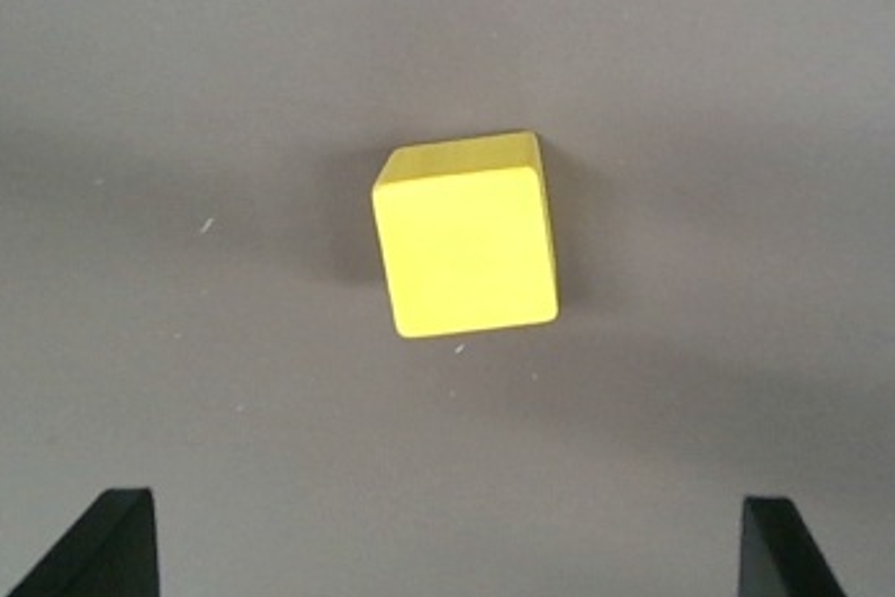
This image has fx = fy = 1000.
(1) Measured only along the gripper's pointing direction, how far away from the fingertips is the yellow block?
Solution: 135mm.
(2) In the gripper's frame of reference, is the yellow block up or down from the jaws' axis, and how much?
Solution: Up 26mm.
